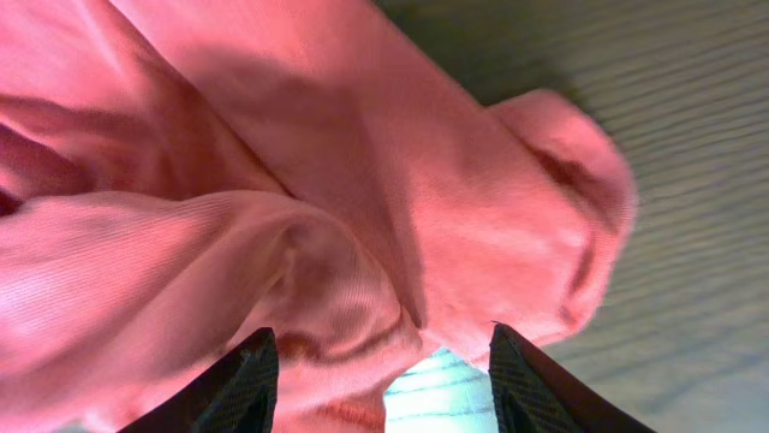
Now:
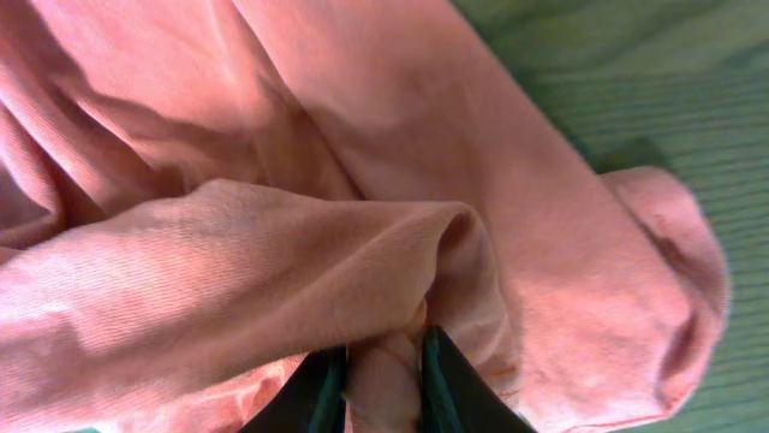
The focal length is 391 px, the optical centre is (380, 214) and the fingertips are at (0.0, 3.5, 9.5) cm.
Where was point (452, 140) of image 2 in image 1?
[338, 90]
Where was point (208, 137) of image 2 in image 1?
[109, 122]
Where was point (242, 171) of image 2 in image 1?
[146, 150]
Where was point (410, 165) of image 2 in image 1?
[297, 122]
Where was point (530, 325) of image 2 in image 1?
[435, 263]
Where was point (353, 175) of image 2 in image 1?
[246, 139]
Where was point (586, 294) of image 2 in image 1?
[486, 226]
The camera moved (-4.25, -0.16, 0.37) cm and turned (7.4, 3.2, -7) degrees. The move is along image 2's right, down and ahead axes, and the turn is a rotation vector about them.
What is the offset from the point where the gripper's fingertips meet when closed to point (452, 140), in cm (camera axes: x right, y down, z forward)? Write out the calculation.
Same point in image 1: (338, 90)
Lens distortion: small
Without the rotation = (338, 90) rotated by (-7.4, -3.2, 7) degrees = (330, 138)
Shift in x = 330 - 452 = -122 px
Pixels from centre = 330 - 380 = -50 px
Depth = (focal length * move right - pixels from centre * move ahead) / shift = (391 * (-4.25) - (-50) * 0.37) / (-122) = (-1661.75 - (-18.5)) / (-122) = -1643.25 / (-122) = 13.5 cm
Right of the camera = (x - centre x) * depth / focal length = (452 - 380) * 13.5 / 391 = 2.5 cm
Down from the camera = (y - centre y) * depth / focal length = (140 - 214) * 13.5 / 391 = -2.6 cm
From the fingertips = (right, down, depth) - fingertips = (2.5, -2.6, 13.5) - (0.0, 3.5, 9.5) = (2.5, -6.1, 4.0) cm
Between the fingers? no
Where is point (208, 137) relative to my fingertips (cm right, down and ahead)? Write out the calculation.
Same point in image 1: (109, 122)
Lens distortion: small
Without the rotation = (109, 122) rotated by (-7.4, -3.2, 7) degrees = (94, 138)
Shift in x = 94 - 208 = -114 px
Pixels from centre = 94 - 380 = -286 px
Depth = (focal length * move right - pixels from centre * move ahead) / shift = (391 * (-4.25) - (-286) * 0.37) / (-114) = (-1661.75 - (-105.82)) / (-114) = -1555.93 / (-114) = 13.6 cm
Right of the camera = (x - centre x) * depth / focal length = (208 - 380) * 13.6 / 391 = -6.0 cm
Down from the camera = (y - centre y) * depth / focal length = (137 - 214) * 13.6 / 391 = -2.7 cm
From the fingertips = (right, down, depth) - fingertips = (-6.0, -2.7, 13.6) - (0.0, 3.5, 9.5) = (-6.0, -6.2, 4.1) cm
Between the fingers? no
